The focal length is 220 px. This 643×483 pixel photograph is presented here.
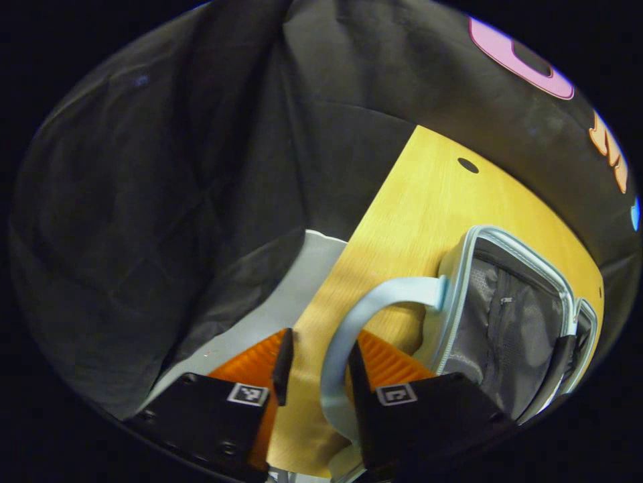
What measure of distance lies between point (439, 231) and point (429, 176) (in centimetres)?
12.9

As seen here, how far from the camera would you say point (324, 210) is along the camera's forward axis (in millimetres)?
879

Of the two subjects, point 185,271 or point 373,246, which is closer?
point 373,246

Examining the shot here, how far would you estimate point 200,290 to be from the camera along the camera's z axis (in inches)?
23.01

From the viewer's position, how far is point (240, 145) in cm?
45.7

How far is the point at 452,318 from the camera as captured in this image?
4.64 inches

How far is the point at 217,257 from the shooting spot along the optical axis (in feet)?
1.977

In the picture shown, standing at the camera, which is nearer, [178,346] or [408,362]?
[408,362]

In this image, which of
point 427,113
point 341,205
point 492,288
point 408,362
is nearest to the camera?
point 408,362

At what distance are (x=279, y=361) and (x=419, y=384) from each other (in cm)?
7.0

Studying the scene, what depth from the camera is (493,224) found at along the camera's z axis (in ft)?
0.889

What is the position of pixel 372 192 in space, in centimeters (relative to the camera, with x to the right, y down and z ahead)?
(17.4, -19.3, 70.5)

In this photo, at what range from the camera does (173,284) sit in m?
0.454

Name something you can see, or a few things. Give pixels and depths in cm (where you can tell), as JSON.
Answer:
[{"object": "wooden desk", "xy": [422, 200], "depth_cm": 27.5}, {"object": "suitcase", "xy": [509, 316]}]

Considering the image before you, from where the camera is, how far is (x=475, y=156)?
401 mm

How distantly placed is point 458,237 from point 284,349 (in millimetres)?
256

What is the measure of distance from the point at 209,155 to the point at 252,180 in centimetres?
18.5

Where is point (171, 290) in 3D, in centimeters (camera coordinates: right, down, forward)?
(-39.5, 14.3, 44.9)
